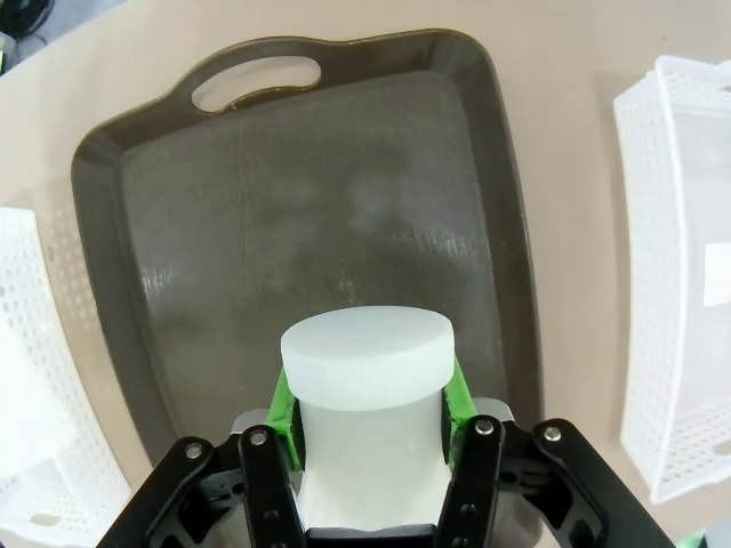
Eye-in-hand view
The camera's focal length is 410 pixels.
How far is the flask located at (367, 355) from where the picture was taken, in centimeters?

11.4

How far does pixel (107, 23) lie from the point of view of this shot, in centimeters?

23.1

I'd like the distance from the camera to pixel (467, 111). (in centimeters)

23.3

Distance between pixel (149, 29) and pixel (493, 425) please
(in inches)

12.7

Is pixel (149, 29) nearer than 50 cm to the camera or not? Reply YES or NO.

YES

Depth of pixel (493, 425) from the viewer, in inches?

4.1

